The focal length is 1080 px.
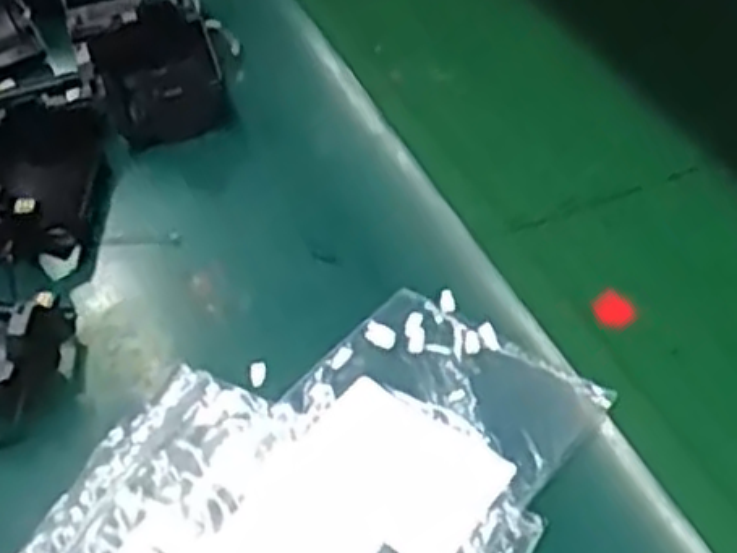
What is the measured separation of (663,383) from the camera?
42.3 cm

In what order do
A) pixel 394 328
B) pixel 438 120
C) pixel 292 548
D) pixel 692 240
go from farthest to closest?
pixel 438 120 > pixel 692 240 > pixel 394 328 > pixel 292 548

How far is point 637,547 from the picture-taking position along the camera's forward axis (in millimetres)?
351

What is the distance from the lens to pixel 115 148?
523mm

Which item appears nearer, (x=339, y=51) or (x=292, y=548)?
(x=292, y=548)

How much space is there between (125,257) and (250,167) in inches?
2.87

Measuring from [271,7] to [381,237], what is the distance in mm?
209

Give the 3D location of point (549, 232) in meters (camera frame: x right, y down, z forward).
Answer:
(0.081, -0.019, 0.479)

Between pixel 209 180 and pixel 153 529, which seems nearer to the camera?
pixel 153 529

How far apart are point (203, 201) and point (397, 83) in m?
0.146

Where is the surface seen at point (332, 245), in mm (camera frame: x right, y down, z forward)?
(-15, -13, 468)

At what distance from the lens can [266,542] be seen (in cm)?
36.5

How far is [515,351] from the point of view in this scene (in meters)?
0.412

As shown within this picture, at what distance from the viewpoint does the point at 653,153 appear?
51.6cm

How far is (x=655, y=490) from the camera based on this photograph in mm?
366

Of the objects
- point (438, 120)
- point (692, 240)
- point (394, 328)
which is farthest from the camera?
point (438, 120)

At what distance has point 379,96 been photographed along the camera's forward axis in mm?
555

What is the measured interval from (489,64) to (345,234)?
0.176 meters

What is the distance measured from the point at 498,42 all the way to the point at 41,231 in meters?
0.288

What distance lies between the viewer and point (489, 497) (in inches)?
14.39

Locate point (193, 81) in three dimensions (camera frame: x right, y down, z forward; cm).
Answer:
(-8.2, -9.1, 50.2)

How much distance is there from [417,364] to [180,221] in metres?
0.136

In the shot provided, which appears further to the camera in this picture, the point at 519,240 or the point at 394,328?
the point at 519,240
